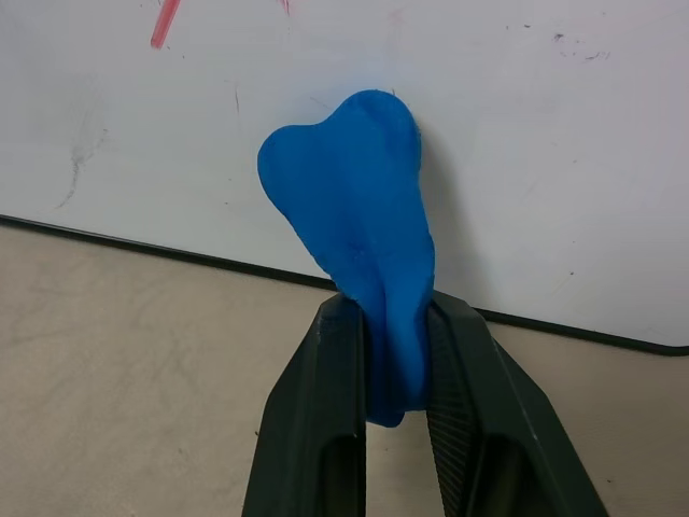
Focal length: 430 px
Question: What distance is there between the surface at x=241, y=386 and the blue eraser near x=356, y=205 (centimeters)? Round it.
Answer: Around 8cm.

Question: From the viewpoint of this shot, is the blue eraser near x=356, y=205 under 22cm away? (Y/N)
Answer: Y

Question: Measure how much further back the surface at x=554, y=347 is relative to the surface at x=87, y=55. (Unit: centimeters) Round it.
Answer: That's about 3cm.

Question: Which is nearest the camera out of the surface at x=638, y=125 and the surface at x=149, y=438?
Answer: The surface at x=638, y=125 is nearer.

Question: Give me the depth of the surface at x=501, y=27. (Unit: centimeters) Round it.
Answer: Maybe 9cm.

